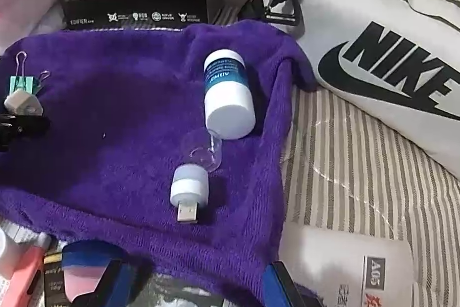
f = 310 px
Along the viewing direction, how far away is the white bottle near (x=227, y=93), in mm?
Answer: Roughly 208 mm.
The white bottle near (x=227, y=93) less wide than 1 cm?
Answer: no
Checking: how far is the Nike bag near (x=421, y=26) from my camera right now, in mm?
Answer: 150 mm.
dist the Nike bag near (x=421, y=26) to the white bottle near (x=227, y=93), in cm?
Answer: 15.6 cm
